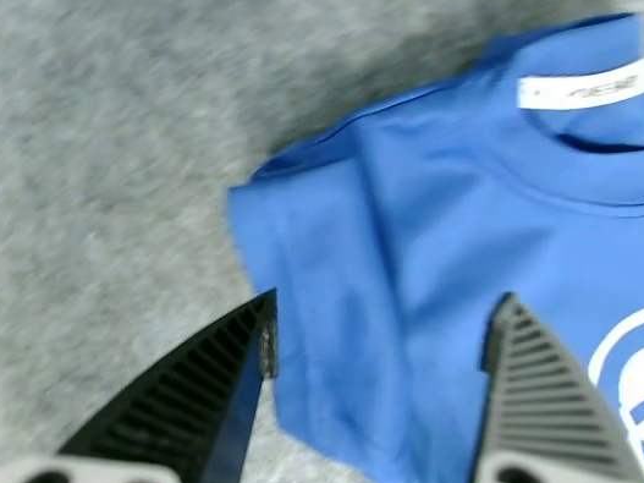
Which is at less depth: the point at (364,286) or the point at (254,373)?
point at (254,373)

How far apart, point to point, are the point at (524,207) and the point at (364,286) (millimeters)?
66

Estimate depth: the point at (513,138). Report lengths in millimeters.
190

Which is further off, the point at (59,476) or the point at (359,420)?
point at (359,420)

